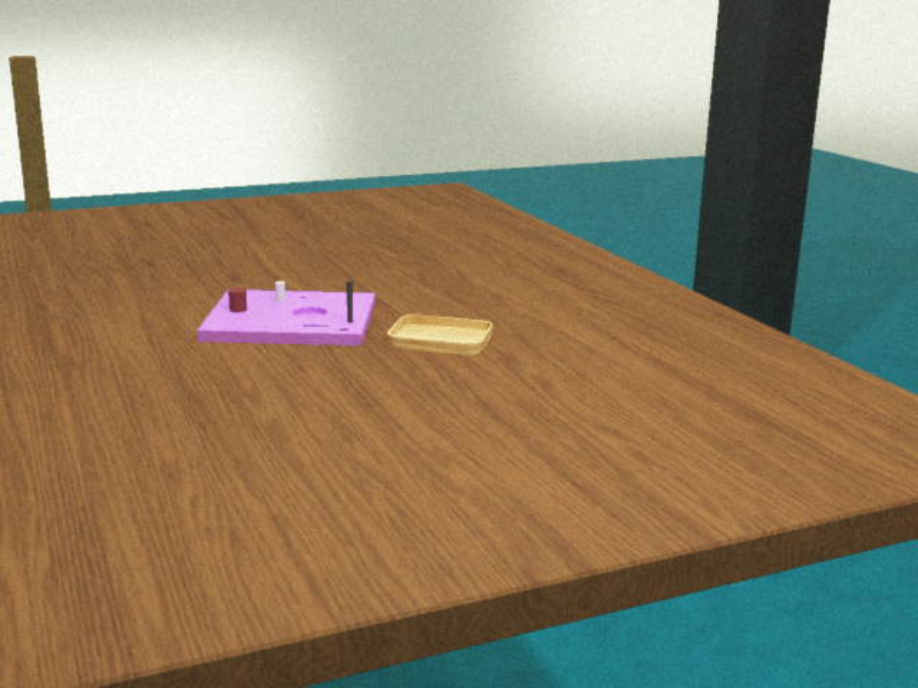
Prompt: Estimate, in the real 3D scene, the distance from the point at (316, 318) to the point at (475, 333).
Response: roughly 13.7 cm

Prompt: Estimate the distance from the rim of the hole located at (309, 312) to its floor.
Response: roughly 0.5 cm

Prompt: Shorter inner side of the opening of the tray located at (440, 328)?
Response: roughly 5.9 cm

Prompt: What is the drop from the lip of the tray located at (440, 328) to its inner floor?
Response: roughly 0.8 cm

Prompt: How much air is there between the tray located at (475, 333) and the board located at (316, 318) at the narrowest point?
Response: roughly 2.1 cm

